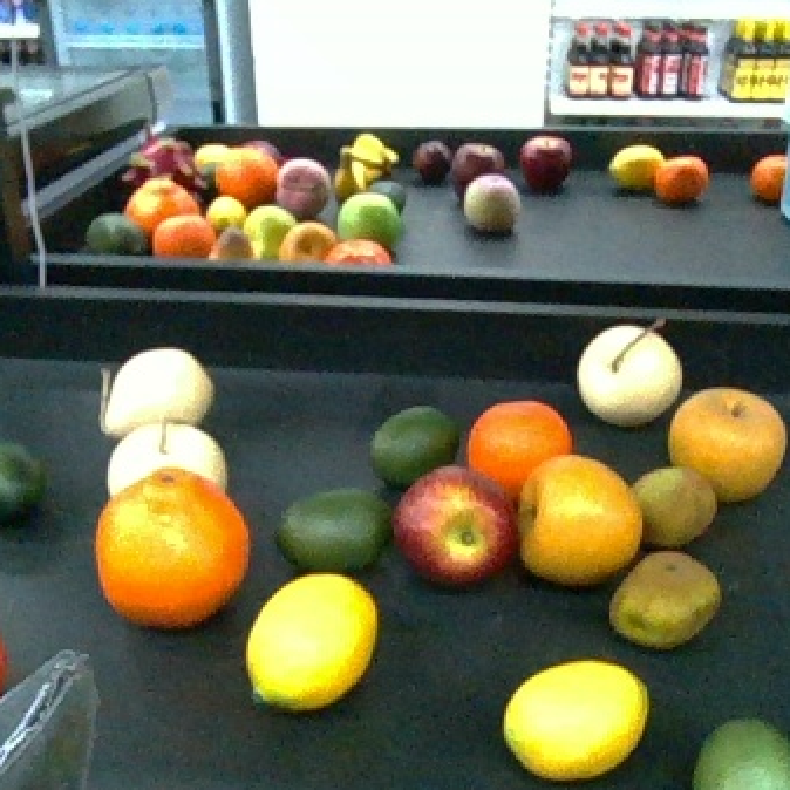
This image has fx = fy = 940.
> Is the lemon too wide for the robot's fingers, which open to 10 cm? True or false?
false
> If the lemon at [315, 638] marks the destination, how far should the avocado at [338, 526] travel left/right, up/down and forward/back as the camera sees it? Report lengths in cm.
0.8 cm to the left, 6.3 cm down, 11.5 cm back
